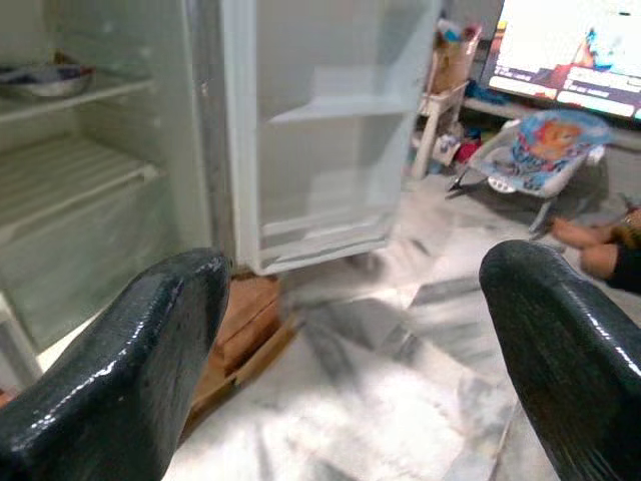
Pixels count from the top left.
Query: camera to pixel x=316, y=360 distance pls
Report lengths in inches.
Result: 40.3 inches
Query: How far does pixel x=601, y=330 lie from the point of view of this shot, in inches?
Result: 2.5 inches
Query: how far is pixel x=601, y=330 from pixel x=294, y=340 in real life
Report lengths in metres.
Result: 1.045 metres
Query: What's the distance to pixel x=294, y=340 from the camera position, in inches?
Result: 42.1 inches
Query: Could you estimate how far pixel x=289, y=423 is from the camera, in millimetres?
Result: 890 millimetres
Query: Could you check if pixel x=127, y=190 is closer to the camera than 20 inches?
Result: no
